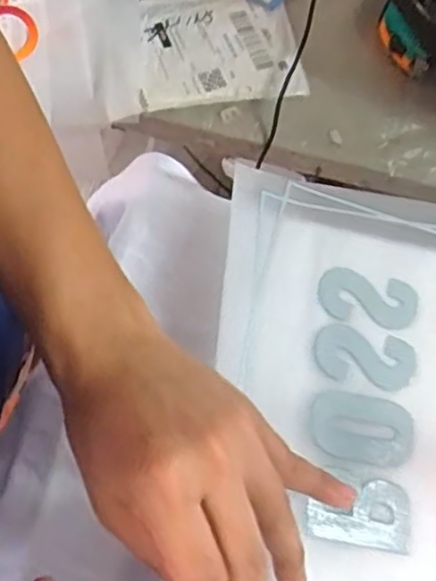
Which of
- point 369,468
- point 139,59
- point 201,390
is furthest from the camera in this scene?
point 139,59

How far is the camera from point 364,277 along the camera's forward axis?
428 millimetres

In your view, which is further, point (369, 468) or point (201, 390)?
point (369, 468)

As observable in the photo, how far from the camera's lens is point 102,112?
595mm

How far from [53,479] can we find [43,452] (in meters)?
0.02

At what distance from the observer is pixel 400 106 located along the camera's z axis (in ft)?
2.00

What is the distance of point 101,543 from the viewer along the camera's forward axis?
39.3 centimetres

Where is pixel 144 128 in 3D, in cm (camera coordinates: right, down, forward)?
(-6.8, -15.0, 61.0)

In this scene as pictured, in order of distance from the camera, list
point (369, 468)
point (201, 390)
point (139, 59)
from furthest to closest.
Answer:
point (139, 59), point (369, 468), point (201, 390)

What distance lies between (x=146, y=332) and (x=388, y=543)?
176 millimetres

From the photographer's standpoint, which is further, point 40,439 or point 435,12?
point 435,12

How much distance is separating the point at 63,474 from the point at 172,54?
15.04 inches

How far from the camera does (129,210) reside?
1.493 ft

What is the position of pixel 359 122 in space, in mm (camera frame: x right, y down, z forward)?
(127, -150, 601)

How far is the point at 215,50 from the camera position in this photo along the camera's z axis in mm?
605

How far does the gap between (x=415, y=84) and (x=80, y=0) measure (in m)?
0.31

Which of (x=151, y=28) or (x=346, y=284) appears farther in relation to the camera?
(x=151, y=28)

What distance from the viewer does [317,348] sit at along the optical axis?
1.348 feet

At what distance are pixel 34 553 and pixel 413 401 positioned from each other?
22.5 centimetres

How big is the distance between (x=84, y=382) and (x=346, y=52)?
450 millimetres

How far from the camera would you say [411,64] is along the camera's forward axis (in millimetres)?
608

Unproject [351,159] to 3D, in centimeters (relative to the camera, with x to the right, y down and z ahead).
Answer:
(11.8, -11.7, 60.3)

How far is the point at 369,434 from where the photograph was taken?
15.99 inches
